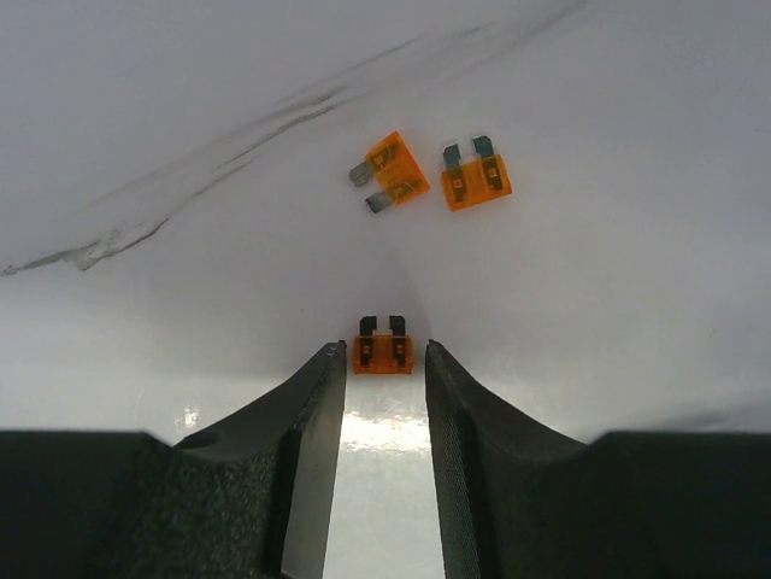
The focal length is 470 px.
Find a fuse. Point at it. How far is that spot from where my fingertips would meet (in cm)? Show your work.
Where the fingertips would meet: pixel (365, 348), depth ≈ 15.0 cm
Fuse: pixel (378, 352), depth ≈ 15.0 cm
Ahead = object depth − fingertip depth = 15.0 − 15.0 = 0.0 cm
Right of the fingertips ≈ 0.4 cm
Down from the fingertips ≈ 0.1 cm
Distance = √(ahead² + right² + down²) = √(0.0² + 0.4² + 0.1²) = 0.4 cm
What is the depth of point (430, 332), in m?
0.151
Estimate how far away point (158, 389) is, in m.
0.155
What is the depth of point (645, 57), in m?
0.132
